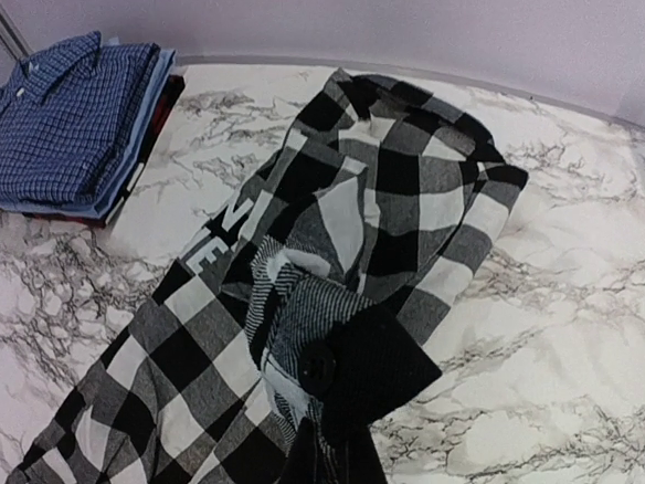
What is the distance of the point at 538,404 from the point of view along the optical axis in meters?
0.251

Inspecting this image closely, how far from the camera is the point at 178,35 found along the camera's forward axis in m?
0.438

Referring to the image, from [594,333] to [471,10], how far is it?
340 millimetres

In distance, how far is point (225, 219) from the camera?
0.320m

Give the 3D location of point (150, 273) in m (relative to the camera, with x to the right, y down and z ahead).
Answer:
(-0.156, 0.029, 0.321)

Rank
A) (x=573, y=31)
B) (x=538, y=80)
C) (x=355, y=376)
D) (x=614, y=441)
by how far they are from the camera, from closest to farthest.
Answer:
(x=355, y=376) < (x=614, y=441) < (x=573, y=31) < (x=538, y=80)

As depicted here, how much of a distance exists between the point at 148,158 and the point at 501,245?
0.367m

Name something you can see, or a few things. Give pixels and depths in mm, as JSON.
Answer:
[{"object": "dark button", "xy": [317, 369], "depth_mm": 84}]

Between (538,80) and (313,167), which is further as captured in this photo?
(538,80)

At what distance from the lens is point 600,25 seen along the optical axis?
0.941 ft

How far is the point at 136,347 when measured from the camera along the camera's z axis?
0.844 ft

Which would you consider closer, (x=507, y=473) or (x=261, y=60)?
(x=507, y=473)

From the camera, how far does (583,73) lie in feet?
1.146

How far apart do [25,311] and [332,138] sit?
0.362 metres

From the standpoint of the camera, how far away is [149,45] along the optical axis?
1.162 ft

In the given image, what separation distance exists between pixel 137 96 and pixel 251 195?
178 mm

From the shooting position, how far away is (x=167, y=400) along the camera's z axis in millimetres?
253

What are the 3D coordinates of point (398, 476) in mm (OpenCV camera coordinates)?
(56, 172, 239)
